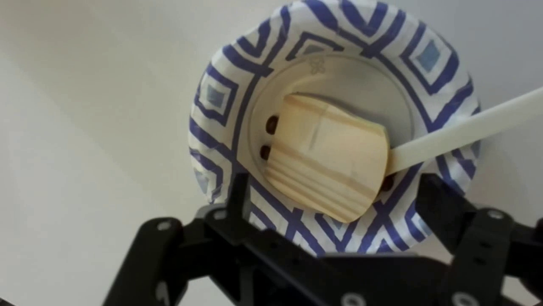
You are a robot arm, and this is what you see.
(1) What's the z-distance of the surface at (274,112) from the camera? [cm] Roughly is fine. Number only.
Solution: 18
(2) What's the range from the camera to the bowl at (229,80)? [cm] Roughly is fine. Number only. Answer "unknown" if you can't see it.
Solution: 14
(3) Can you tell how far the surface at (212,126) is from the camera? [cm] Roughly is fine. Number only.
Solution: 16
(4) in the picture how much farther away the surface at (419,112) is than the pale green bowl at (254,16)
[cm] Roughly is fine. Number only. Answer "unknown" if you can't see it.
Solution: unknown
